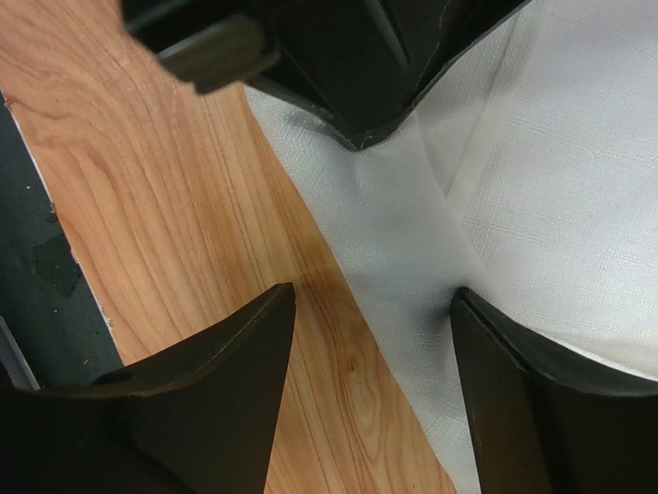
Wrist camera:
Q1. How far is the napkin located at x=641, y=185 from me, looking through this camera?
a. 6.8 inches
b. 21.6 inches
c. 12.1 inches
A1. a.

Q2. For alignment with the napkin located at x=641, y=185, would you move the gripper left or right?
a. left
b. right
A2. b.

